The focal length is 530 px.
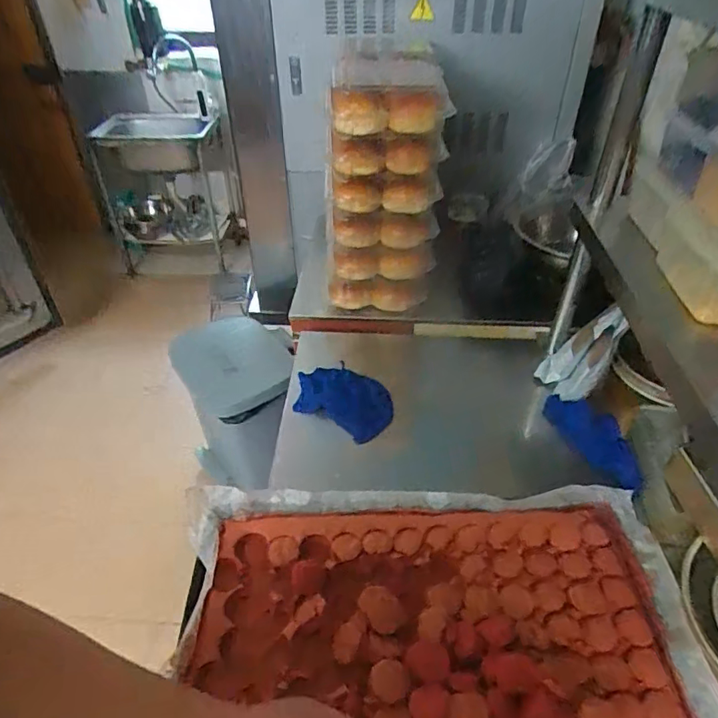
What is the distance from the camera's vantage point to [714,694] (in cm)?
58.1

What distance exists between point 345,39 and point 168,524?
181.4 cm

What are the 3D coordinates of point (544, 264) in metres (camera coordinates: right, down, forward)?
(0.398, -0.202, 1.139)

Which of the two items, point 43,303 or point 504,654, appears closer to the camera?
point 504,654

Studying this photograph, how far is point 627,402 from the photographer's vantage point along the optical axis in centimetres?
88.2

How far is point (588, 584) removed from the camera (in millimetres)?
685

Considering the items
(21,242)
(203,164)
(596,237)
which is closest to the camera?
(596,237)

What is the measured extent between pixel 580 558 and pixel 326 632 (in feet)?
1.143

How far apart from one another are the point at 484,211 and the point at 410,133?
1.783 ft

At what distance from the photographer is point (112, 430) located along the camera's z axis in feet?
6.893

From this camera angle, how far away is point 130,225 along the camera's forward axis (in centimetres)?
252.5

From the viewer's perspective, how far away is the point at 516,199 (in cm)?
139.8

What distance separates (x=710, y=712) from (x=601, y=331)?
52.7cm

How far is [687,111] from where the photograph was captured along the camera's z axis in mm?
768

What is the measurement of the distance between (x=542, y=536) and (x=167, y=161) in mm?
2197

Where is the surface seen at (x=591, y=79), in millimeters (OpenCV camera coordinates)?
(571, -685, 1305)

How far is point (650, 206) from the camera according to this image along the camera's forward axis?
85.0 centimetres

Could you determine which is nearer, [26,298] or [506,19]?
[506,19]

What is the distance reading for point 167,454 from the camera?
2.122 meters

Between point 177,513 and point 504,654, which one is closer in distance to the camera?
point 504,654

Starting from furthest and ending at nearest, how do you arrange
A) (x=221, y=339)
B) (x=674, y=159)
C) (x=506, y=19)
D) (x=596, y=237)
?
1. (x=221, y=339)
2. (x=506, y=19)
3. (x=596, y=237)
4. (x=674, y=159)

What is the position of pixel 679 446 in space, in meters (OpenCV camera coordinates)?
(0.477, 0.130, 0.791)

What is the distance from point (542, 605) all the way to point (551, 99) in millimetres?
1176
